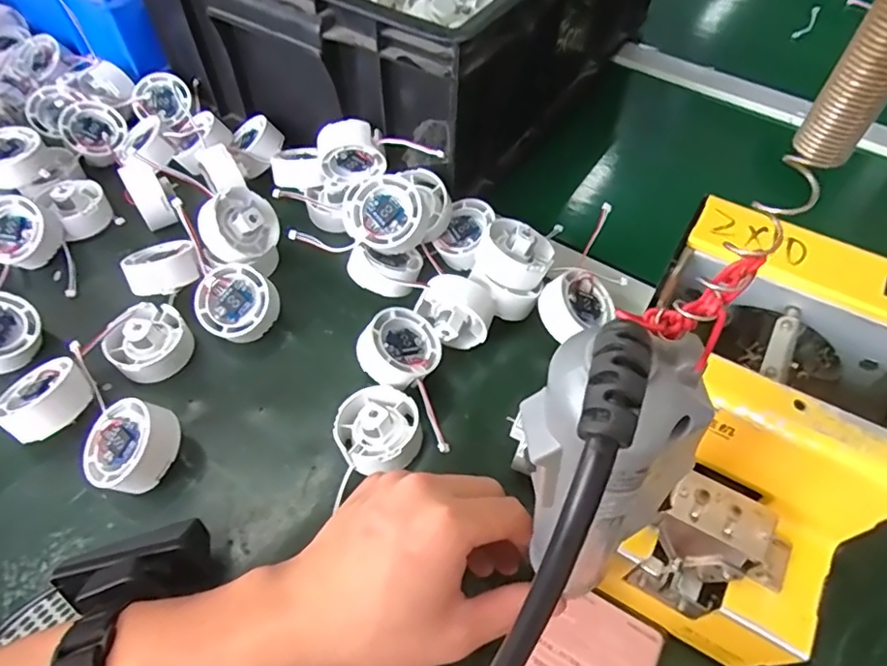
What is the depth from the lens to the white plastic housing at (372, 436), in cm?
37.0
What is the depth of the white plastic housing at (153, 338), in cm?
41.3
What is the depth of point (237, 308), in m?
0.41
